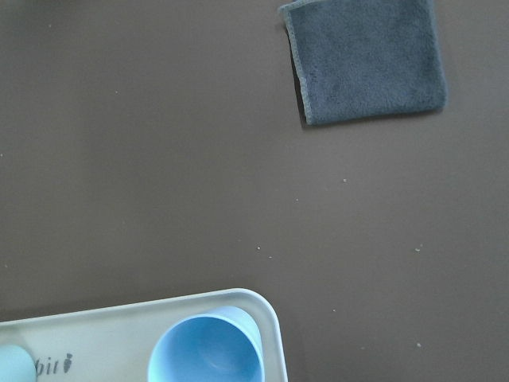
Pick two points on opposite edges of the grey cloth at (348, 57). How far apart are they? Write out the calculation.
Actual span ≈ 12.3 cm
Opposite edges: (295, 64), (437, 46)
Span in pixels = √((437 − 295)² + (64 − 46)²) = 143 px
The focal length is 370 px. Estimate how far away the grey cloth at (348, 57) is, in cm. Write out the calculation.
Depth = focal length × actual span ÷ span in pixels = 370 × 12.3 ÷ 143 = 31.8 cm
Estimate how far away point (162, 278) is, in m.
0.329
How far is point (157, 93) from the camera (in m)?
0.350
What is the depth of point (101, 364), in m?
0.324
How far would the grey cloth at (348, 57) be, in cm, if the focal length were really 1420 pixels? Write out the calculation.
Depth = focal length × actual span ÷ span in pixels = 1420 × 12.3 ÷ 143 = 122.1 cm
